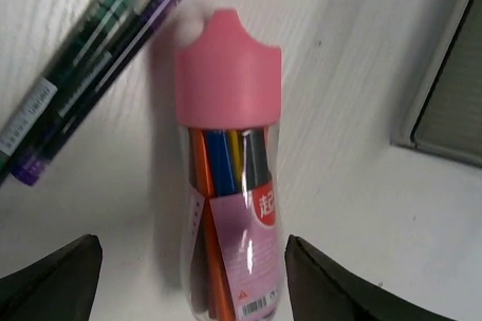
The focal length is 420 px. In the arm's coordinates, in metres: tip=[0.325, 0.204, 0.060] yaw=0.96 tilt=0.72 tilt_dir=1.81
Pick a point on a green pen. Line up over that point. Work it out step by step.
Green pen: at (109, 10)
Going straight down, the gripper lands at: (143, 201)
Gap right in the image ≈ -0.011 m
Gap up in the image ≈ 0.079 m
Image right, in the arm's axes = (cos(yaw), sin(yaw)) = (cos(0.96), sin(0.96)) = (0.574, 0.819)
Image up, in the arm's axes = (-sin(yaw), cos(yaw)) = (-0.819, 0.574)
Move = gap right × image right + gap up × image up = -0.011 × (0.574, 0.819) + 0.079 × (-0.819, 0.574) = (-0.071, 0.036) m
New position = tip + move = (0.325, 0.204) + (-0.071, 0.036) = (0.254, 0.240) m
Distance to move = √((-0.071)² + 0.036²) = 0.080 m
Lined up before the move (within 0.02 m)? 0.080 ≥ 0.02, so no
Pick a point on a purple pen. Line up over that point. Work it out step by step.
Purple pen: at (137, 33)
Going straight down, the gripper lands at: (143, 201)
Gap right in the image ≈ -0.002 m
Gap up in the image ≈ 0.071 m
Image right, in the arm's axes = (cos(yaw), sin(yaw)) = (cos(0.96), sin(0.96)) = (0.574, 0.819)
Image up, in the arm's axes = (-sin(yaw), cos(yaw)) = (-0.819, 0.574)
Move = gap right × image right + gap up × image up = -0.002 × (0.574, 0.819) + 0.071 × (-0.819, 0.574) = (-0.059, 0.039) m
New position = tip + move = (0.325, 0.204) + (-0.059, 0.039) = (0.266, 0.243) m
Distance to move = √((-0.059)² + 0.039²) = 0.071 m
Lined up before the move (within 0.02 m)? 0.071 ≥ 0.02, so no
